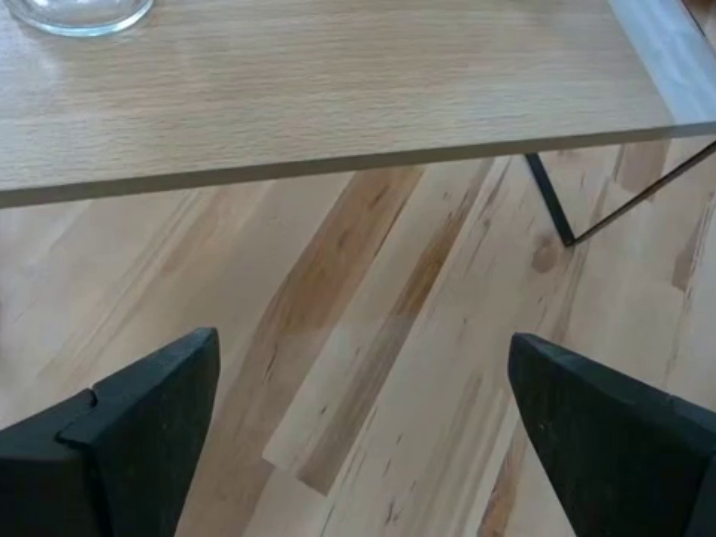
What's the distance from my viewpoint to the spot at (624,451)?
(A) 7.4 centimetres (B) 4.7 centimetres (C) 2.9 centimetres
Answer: A
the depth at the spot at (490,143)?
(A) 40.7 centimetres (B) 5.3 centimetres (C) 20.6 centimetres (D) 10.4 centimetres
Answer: C
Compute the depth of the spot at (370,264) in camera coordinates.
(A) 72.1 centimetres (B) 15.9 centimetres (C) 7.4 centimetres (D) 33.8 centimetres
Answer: D
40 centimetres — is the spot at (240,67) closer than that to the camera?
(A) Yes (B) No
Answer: A
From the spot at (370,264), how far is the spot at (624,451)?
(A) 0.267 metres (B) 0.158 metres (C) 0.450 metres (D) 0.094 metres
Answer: A
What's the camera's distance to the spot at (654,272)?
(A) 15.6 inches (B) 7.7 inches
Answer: A
